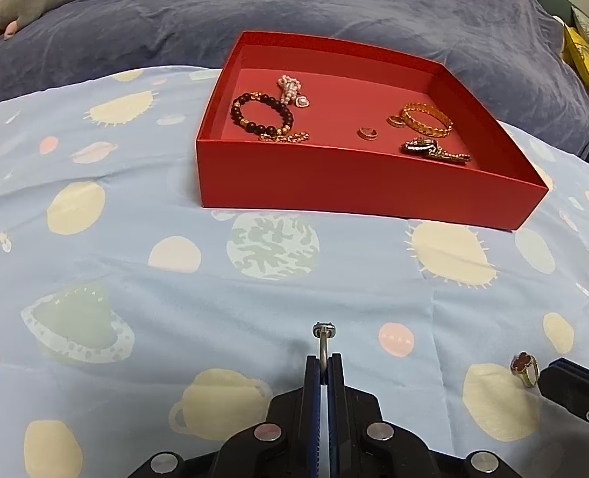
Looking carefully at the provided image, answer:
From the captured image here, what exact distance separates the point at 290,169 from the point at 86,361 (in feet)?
0.473

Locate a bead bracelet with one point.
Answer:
(261, 113)

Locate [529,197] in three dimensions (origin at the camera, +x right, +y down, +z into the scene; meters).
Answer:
(0.168, -0.036, 0.198)

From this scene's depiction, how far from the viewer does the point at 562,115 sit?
76.2cm

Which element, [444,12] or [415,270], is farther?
[444,12]

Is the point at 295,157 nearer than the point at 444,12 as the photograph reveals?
Yes

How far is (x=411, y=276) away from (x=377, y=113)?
0.198 m

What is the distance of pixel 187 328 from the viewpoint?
148 mm

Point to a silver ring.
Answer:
(325, 338)

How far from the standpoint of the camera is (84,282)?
0.154m

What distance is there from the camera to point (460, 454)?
0.392 feet

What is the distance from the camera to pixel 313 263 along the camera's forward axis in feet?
0.599

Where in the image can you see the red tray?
[368, 187]

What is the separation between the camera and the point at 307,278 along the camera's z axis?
0.576 ft

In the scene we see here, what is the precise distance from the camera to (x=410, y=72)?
35.4 cm

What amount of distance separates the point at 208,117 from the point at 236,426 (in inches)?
6.54

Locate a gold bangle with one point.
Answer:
(427, 120)

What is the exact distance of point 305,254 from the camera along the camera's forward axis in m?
0.186

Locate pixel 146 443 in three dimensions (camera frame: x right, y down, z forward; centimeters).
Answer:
(-6.5, 8.2, 11.0)

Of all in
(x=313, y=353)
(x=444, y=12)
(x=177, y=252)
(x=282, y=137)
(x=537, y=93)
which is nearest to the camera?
(x=313, y=353)

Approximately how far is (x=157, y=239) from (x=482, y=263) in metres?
0.208
